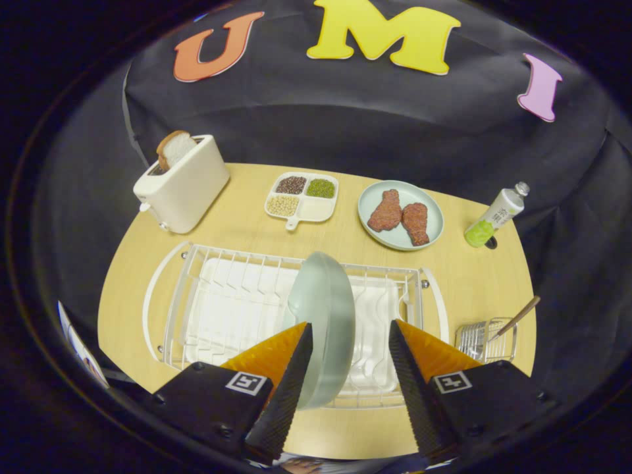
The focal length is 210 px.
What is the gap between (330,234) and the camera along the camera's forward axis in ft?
1.438

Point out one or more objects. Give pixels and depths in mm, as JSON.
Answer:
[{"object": "counter", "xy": [241, 217], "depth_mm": 468}]

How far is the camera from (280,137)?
0.554 m

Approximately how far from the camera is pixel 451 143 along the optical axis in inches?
17.91

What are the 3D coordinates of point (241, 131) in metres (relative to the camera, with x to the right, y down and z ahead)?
(-0.242, -0.361, 0.540)

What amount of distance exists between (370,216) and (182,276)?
0.410 m

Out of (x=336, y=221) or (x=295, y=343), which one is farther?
(x=336, y=221)

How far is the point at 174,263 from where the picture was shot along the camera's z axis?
1.307 feet

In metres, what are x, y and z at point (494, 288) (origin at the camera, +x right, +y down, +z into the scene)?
(0.403, 0.136, 0.346)

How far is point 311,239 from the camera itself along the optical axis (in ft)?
1.408

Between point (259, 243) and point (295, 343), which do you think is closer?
point (295, 343)

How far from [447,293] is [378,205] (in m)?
0.280

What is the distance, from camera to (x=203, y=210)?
0.452 meters

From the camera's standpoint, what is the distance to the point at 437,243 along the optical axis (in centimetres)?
42.4

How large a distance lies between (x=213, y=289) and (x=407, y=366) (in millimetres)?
364

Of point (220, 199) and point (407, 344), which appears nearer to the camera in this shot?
point (407, 344)

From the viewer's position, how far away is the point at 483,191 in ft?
1.838

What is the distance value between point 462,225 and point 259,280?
50.9 cm
